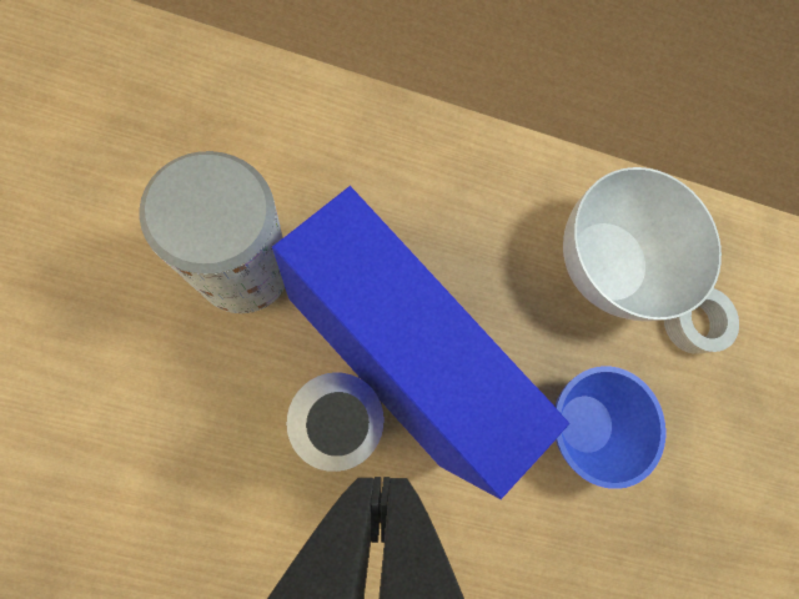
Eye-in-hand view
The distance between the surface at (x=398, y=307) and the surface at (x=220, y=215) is 10.1 cm.
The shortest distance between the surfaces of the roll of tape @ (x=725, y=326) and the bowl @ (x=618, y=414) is 6.7 cm.
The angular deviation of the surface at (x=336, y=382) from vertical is 29 degrees.
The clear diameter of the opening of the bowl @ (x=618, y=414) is 7.5 cm.
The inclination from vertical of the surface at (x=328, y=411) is 90 degrees.
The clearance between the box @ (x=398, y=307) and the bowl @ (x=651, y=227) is 10.4 cm.
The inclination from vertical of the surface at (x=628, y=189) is 20 degrees.
